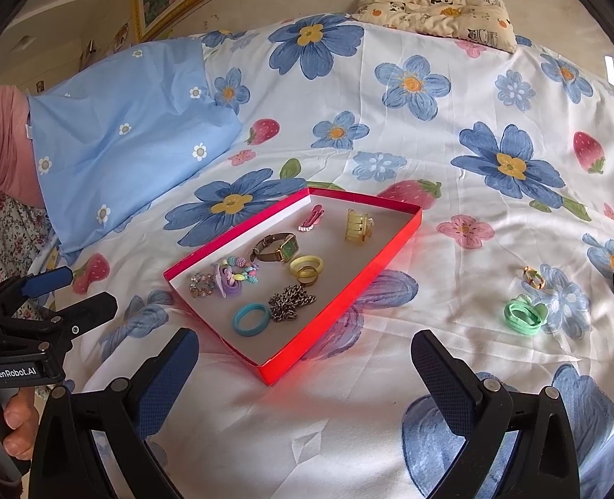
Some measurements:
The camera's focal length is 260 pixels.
Query: What's the camera depth reading for the spot at <273, 414>? Use cm. Digits only.
Result: 13.8
Query: Check the photo: how much farther is the spot at <221, 47> than the spot at <218, 287>? Use cm. Digits only.
Result: 38.0
Query: whats closer to the camera the spot at <155, 332> or the spot at <378, 271>
Result: spot at <155, 332>
Query: Compute the depth of the spot at <219, 463> in camera coordinates. Use cm. Digits only.
Result: 10.9
Query: camera to the spot at <245, 371> distance pls
Use cm. Digits only.
Result: 17.8
Query: what's the real distance the spot at <219, 463> to the spot at <245, 371>
Use cm. Digits only.
Result: 7.9
Query: The spot at <155, 332> to the spot at <218, 287>, how far? Use cm. Digits only.
Result: 9.9
